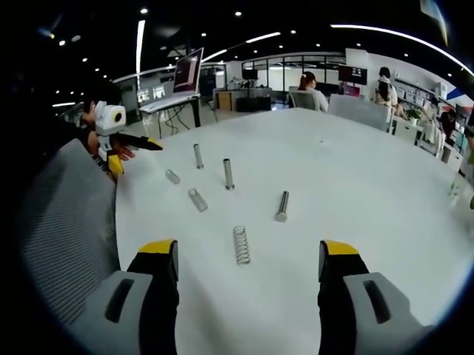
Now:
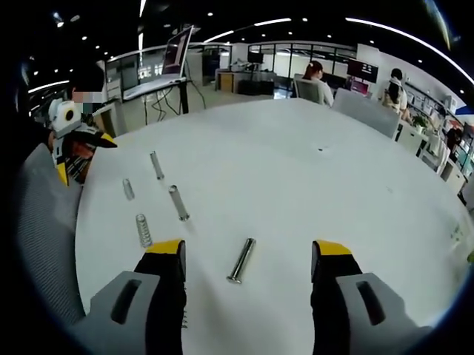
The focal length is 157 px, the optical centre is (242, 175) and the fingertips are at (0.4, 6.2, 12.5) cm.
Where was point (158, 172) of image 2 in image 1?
[198, 162]
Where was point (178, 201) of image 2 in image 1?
[229, 172]
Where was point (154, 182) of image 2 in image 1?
[195, 170]
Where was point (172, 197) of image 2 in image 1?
[225, 167]
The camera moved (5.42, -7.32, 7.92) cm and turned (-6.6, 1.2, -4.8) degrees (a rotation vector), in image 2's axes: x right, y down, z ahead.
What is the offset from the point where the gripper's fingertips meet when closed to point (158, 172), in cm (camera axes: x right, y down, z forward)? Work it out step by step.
Same point in image 1: (198, 162)
Lens distortion: too large to triangulate
Estimated depth ≈ 26.0 cm
Right of the camera ≈ -15.5 cm
Down from the camera ≈ -0.5 cm
Offset = (right, down, depth) - fingertips = (-15.5, -0.5, 26.0) - (0.4, 6.2, 12.5) = (-15.9, -6.7, 13.5) cm
Between the fingers? no
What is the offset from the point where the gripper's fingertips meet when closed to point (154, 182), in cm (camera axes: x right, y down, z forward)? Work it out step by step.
Same point in image 1: (195, 170)
Lens distortion: too large to triangulate
Estimated depth ≈ 27.0 cm
Right of the camera ≈ -17.0 cm
Down from the camera ≈ 1.4 cm
Offset = (right, down, depth) - fingertips = (-17.0, 1.4, 27.0) - (0.4, 6.2, 12.5) = (-17.4, -4.8, 14.5) cm
Between the fingers? no
